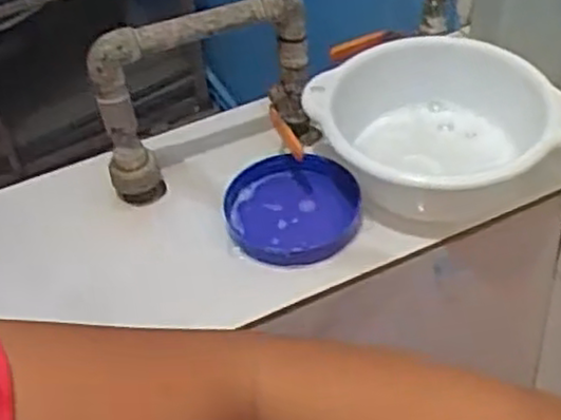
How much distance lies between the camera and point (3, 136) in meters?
1.903

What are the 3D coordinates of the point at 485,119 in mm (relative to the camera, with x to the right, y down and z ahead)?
(196, -86, 734)

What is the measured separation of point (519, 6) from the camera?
2.409 feet

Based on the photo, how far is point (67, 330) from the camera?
309mm

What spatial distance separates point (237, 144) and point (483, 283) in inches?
11.35

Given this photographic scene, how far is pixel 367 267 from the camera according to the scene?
0.648 m

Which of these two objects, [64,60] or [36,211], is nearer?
[36,211]

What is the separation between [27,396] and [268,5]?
44.8 centimetres

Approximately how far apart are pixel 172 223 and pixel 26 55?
1195 millimetres

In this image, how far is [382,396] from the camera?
338 mm

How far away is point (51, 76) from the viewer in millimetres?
1810

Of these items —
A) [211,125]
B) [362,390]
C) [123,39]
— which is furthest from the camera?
[211,125]

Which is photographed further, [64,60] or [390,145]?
[64,60]

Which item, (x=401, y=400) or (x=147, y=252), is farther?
(x=147, y=252)

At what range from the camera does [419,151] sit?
751 millimetres

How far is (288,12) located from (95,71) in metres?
0.169

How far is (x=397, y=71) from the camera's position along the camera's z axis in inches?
29.12

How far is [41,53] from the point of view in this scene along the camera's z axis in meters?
1.772

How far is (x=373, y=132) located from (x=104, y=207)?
271mm

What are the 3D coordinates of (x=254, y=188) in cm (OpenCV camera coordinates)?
(-2.5, -2.0, 72.1)

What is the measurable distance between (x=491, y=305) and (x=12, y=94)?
1.395 m

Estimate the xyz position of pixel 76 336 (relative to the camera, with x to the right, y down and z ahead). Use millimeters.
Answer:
(-81, 50, 309)

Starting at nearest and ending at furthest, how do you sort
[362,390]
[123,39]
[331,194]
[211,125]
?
[362,390]
[123,39]
[331,194]
[211,125]
